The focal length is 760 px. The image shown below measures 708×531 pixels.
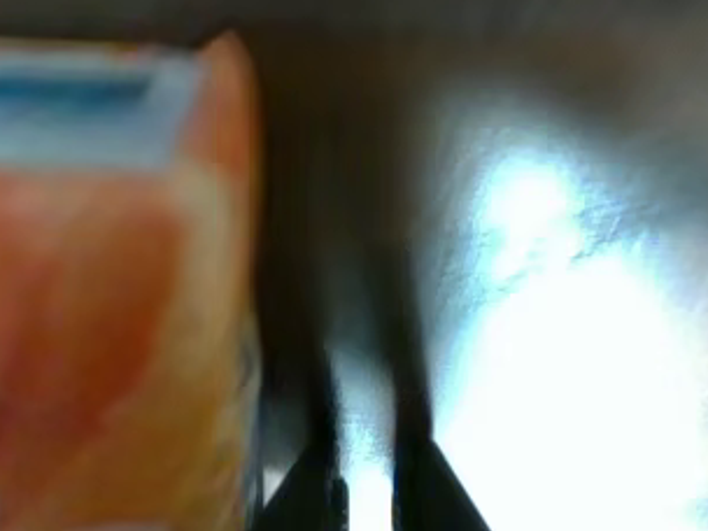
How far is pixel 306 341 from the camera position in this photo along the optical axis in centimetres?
8.5

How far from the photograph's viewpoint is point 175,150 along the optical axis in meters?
0.07

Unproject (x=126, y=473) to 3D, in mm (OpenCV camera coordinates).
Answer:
(-22, 20, 76)

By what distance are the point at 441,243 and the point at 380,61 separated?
21 mm

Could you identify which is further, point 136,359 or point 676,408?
point 676,408

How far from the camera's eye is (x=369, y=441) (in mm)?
94

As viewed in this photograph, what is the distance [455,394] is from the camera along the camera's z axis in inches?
3.55

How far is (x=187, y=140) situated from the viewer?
0.07 meters

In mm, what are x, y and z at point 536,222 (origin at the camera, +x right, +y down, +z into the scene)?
(18, -4, 76)

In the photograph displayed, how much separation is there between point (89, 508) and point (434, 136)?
50 millimetres

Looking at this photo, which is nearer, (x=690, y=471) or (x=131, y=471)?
(x=131, y=471)

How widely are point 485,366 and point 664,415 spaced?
0.079 feet

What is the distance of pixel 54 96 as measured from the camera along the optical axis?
65 mm

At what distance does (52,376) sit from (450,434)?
47 millimetres

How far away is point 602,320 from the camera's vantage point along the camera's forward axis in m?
0.08

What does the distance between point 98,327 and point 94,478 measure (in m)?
0.02

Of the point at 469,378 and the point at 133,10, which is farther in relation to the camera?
the point at 469,378

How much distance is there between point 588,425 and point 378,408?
0.085 feet

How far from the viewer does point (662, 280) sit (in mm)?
80

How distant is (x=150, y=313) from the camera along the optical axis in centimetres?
6.9

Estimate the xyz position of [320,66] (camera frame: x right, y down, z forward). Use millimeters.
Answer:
(-3, -18, 66)
